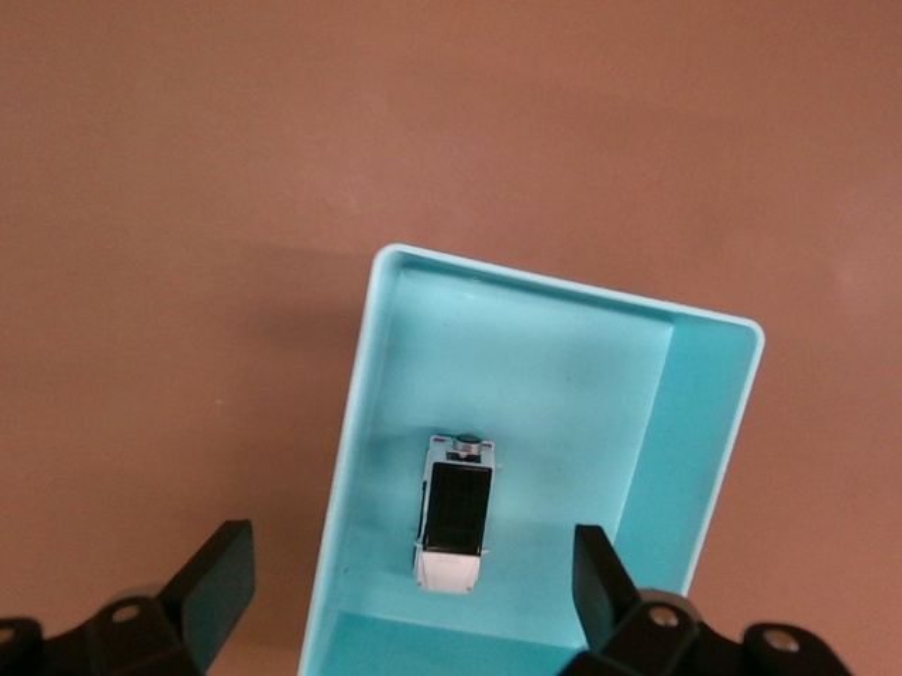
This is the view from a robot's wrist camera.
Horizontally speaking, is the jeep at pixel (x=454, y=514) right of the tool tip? yes
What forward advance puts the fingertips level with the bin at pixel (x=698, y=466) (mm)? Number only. 196
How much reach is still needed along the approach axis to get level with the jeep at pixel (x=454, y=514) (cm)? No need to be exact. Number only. 22
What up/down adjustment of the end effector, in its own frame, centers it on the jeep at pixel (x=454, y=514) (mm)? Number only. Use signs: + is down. 92
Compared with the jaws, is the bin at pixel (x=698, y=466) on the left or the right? right
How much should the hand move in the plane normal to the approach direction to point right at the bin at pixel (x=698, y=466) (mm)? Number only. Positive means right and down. [177, 49]
